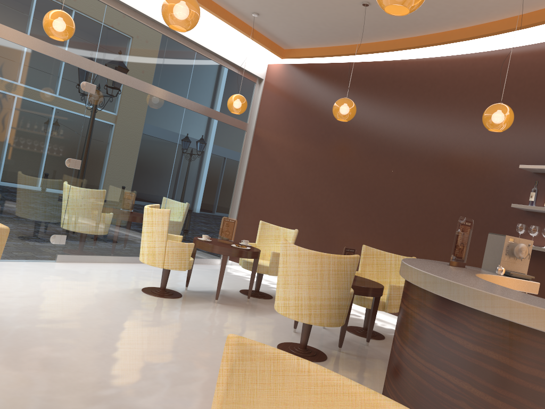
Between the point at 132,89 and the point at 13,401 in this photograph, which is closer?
the point at 13,401

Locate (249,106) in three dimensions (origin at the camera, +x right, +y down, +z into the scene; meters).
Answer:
(-0.41, -1.79, 8.65)

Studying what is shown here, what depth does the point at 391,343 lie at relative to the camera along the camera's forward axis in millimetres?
5428

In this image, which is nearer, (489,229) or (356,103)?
(489,229)

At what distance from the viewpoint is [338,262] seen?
4033 millimetres

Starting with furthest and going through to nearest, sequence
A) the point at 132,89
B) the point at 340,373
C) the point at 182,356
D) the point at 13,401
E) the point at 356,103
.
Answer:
the point at 356,103 → the point at 132,89 → the point at 340,373 → the point at 182,356 → the point at 13,401

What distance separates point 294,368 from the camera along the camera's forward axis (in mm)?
1033

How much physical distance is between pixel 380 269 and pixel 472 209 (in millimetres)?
1386

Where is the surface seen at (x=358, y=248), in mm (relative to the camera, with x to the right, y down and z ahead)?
(1313, 675, 7166)

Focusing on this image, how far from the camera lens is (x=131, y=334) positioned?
3970 millimetres

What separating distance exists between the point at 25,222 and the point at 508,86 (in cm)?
615

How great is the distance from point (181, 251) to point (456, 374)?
11.5 feet

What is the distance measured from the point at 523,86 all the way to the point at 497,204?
1.45 m

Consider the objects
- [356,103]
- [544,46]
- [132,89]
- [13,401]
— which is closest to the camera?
[13,401]

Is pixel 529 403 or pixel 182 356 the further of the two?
pixel 182 356

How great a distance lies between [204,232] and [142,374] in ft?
16.6

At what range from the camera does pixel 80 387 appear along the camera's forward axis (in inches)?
112

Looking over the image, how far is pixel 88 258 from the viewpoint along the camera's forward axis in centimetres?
648

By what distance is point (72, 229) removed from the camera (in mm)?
6231

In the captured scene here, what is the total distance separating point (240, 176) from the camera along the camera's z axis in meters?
8.74

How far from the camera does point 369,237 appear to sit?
7.08 metres

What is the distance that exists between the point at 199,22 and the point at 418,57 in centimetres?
337

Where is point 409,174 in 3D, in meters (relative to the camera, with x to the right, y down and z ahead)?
(1.95, -0.42, 6.76)
